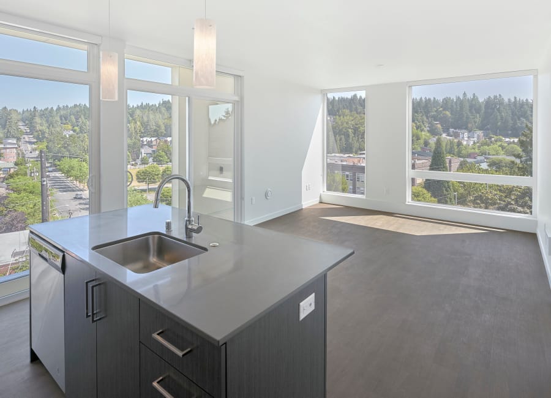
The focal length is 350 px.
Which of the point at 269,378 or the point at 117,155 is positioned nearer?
the point at 269,378

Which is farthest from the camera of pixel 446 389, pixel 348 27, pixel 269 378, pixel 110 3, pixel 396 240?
pixel 396 240

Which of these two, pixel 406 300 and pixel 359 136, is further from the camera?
pixel 359 136

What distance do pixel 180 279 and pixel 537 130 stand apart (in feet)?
20.1

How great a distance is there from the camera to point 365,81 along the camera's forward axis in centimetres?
659

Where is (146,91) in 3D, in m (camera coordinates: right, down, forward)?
(-1.54, -1.28, 4.20)

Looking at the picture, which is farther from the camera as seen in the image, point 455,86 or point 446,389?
point 455,86

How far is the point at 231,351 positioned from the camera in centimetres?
110

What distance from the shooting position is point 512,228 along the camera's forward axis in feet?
18.4

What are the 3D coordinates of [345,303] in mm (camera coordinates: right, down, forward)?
(614, 915, 3086)

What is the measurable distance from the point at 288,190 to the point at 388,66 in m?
2.77

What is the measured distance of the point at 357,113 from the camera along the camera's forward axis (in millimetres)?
7371

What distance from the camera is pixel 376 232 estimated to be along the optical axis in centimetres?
548

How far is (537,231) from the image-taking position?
5238mm

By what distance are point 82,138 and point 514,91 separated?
20.6ft

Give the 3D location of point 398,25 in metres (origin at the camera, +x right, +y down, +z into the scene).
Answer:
(1.19, -1.68, 3.40)

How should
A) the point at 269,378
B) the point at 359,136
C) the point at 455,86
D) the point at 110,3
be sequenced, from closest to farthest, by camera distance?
the point at 269,378
the point at 110,3
the point at 455,86
the point at 359,136

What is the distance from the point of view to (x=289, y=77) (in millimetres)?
6117

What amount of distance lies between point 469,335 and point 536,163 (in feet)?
13.8

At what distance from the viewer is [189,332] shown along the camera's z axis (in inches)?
45.1

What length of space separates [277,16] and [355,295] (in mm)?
2618

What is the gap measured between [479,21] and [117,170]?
155 inches

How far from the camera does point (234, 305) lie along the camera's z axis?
1.21 metres
